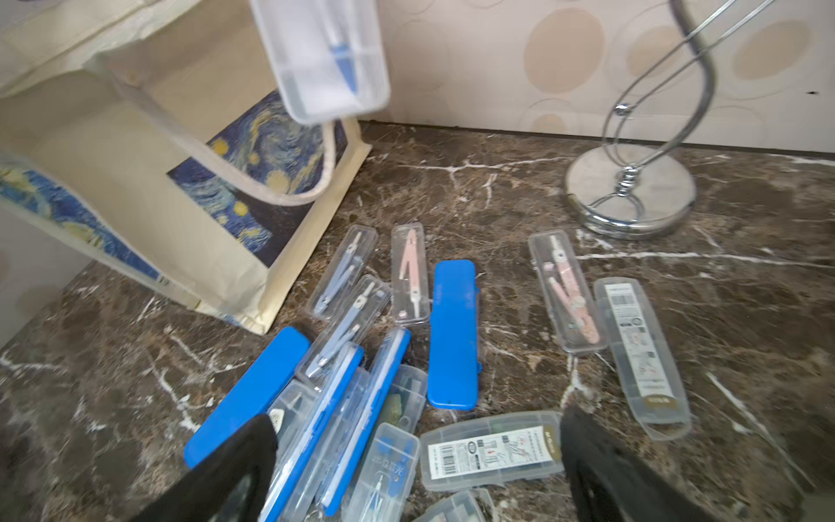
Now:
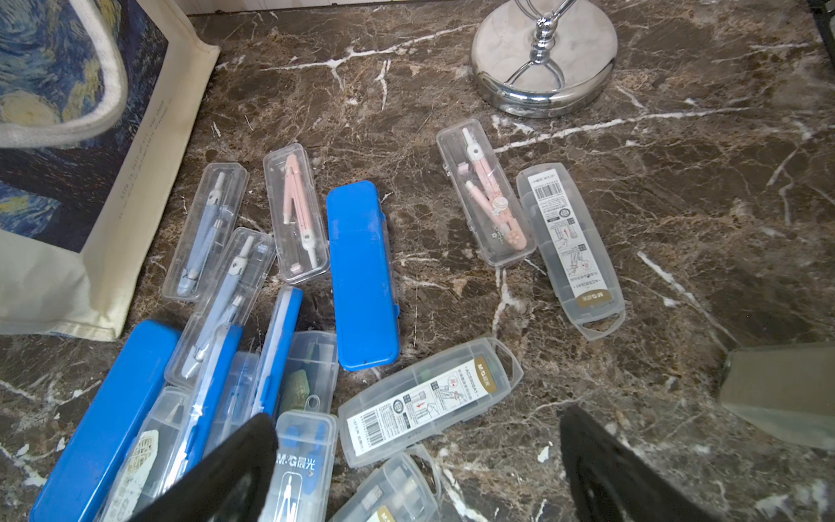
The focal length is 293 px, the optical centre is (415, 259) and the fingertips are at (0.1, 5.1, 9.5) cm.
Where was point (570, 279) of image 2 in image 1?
[638, 379]
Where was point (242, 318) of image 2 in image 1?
[356, 342]
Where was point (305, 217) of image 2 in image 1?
[416, 277]
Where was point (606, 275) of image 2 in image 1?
[673, 385]
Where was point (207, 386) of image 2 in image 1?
[336, 384]
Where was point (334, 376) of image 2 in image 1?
[420, 407]
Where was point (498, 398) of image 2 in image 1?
[560, 468]
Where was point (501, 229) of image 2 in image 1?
[577, 322]
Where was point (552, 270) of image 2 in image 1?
[621, 368]
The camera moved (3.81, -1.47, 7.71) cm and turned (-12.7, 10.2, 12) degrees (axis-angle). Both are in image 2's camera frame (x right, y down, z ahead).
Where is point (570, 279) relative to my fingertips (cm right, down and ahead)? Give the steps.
In image 1: (638, 379)
Lens distortion: small, but non-square pixels can throw off triangulation
Depth by eye: about 22.2 cm
Right of the camera = (x - centre x) * depth / focal length = (570 - 415) * 22.2 / 293 = 11.7 cm
Down from the camera = (y - centre y) * depth / focal length = (279 - 259) * 22.2 / 293 = 1.5 cm
Offset = (right, down, depth) - fingertips = (11.7, 1.5, 22.2) - (0.1, 5.1, 9.5) = (11.6, -3.6, 12.7) cm
Between the fingers? no
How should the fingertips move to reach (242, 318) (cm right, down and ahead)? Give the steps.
In image 1: (356, 342)
Lens distortion: small
Without the rotation = (356, 342) rotated by (12.7, -10.2, -12) degrees = (315, 293)
Shift in x = 315 - 242 = 73 px
Pixels from centre = 315 - 415 = -100 px
Depth = (focal length * move right - pixels from centre * move ahead) / shift = (293 * 3.81 - (-100) * 7.71) / 73 = (1116.33 - (-771)) / 73 = 1887.33 / 73 = 25.9 cm
Right of the camera: about -15.4 cm
Down from the camera: about 4.9 cm
Offset = (right, down, depth) - fingertips = (-15.4, 4.9, 25.9) - (0.1, 5.1, 9.5) = (-15.5, -0.2, 16.4) cm
Between the fingers? no
